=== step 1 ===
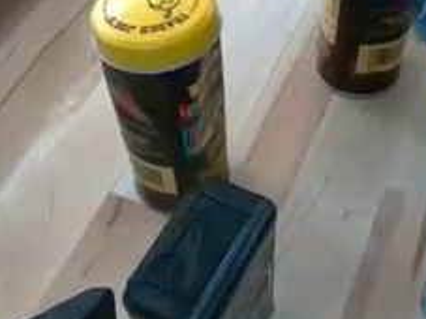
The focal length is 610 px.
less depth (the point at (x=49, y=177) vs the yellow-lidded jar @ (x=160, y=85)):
the yellow-lidded jar @ (x=160, y=85)
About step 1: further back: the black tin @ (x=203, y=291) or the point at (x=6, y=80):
the point at (x=6, y=80)
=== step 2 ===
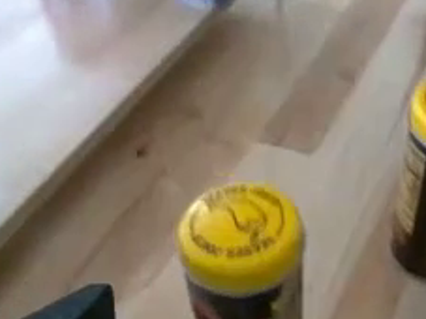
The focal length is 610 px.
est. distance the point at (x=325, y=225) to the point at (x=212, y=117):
0.136 metres
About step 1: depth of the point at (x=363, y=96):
0.349 metres
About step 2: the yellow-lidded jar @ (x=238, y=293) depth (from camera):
0.224 metres
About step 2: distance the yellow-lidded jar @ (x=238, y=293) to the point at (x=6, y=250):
0.211 metres
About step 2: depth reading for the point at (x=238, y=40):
0.541 metres
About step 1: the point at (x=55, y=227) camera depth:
0.308 metres
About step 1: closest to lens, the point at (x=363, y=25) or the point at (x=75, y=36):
the point at (x=363, y=25)
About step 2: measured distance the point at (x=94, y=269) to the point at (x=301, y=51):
0.264 metres
